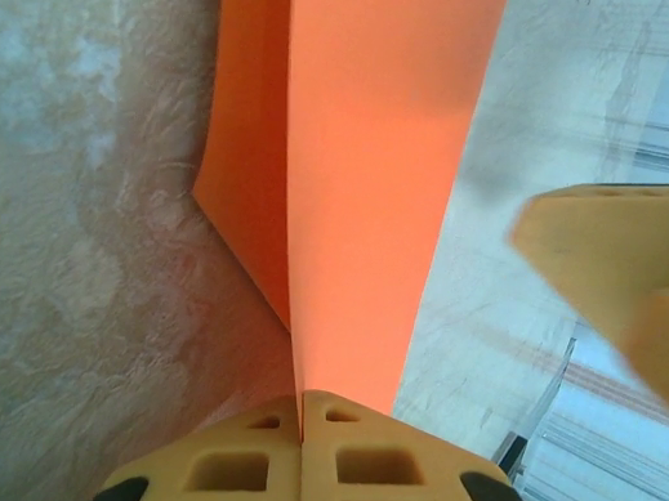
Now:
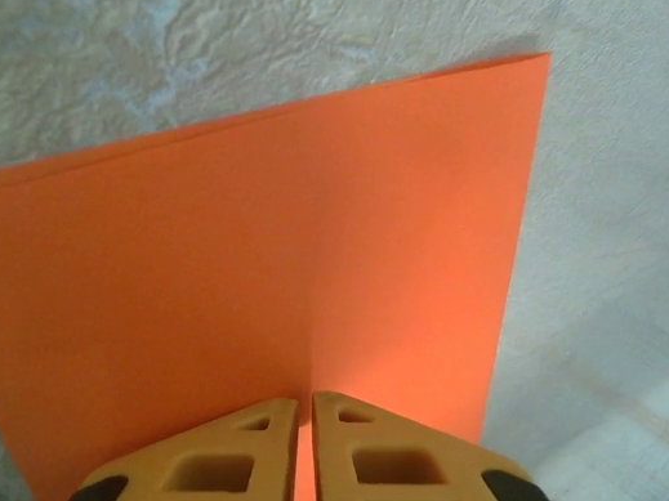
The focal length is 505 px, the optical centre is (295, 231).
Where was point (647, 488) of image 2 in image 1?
[522, 389]
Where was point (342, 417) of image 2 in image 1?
on the gripper
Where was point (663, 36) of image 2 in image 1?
out of view
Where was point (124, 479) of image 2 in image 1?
on the gripper
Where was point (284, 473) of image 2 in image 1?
on the gripper
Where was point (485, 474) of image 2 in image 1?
on the gripper
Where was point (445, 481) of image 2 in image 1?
on the gripper
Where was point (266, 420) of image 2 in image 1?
on the gripper
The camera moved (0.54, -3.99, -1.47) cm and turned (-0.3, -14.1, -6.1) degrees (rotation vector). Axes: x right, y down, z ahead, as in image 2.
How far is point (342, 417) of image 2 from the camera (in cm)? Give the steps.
Match in image 1: it moves with the camera, so can't triangulate
Depth ≈ 8.2 cm
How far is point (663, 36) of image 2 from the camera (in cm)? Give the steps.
Match in image 1: out of view, so can't triangulate
Depth ≈ 11.7 cm
